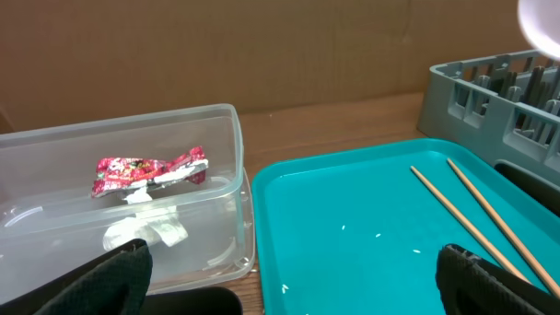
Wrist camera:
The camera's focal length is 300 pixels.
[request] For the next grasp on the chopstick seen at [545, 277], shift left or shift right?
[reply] For the chopstick seen at [545, 277], it's right.
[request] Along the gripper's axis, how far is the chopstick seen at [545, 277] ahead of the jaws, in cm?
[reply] Roughly 11.0 centimetres.
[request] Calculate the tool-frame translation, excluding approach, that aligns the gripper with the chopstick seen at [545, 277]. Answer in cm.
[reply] Move the gripper 21.5 centimetres right and 13.9 centimetres down.
